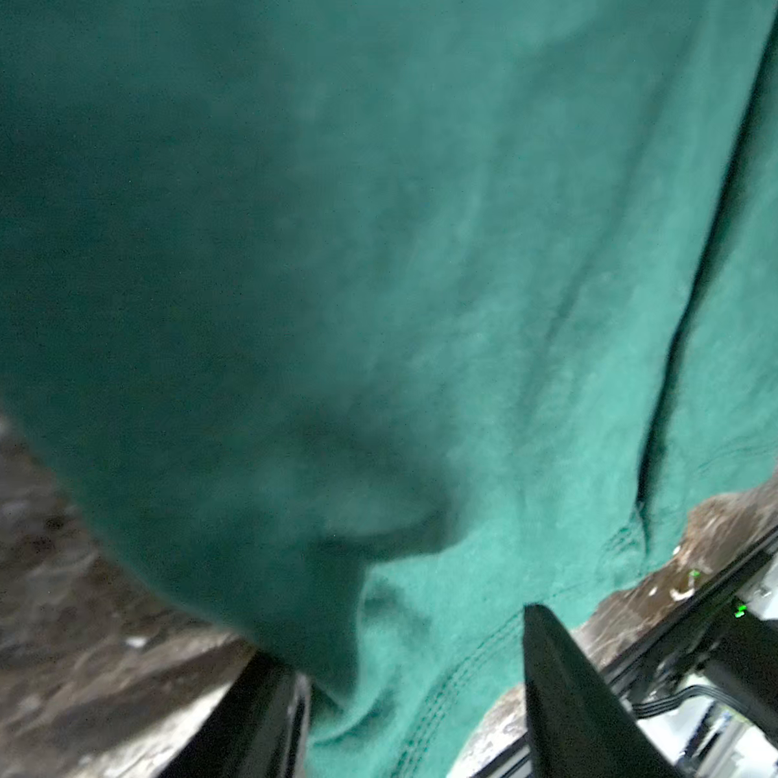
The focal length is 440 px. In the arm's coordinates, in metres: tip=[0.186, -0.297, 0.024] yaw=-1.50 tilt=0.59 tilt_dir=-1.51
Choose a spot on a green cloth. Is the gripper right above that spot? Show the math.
Green cloth: at (369, 279)
Spot straight below the gripper: (399, 608)
Gap right in the picture ≈ -0.004 m
Gap up in the picture ≈ 0.071 m
Picture right, in the arm's axes = (cos(yaw), sin(yaw)) = (cos(-1.50), sin(-1.50)) = (0.071, -0.997)
Picture up, in the arm's axes = (-sin(yaw), cos(yaw)) = (0.997, 0.071)
Move = gap right × picture right + gap up × picture up = -0.004 × (0.071, -0.997) + 0.071 × (0.997, 0.071) = (0.071, 0.009) m
New position = tip + move = (0.186, -0.297) + (0.071, 0.009) = (0.257, -0.288) m
Length of the move = √(0.071² + 0.009²) = 0.072 m
Lined up (within 0.02 m)? 0.072 ≥ 0.02, so no
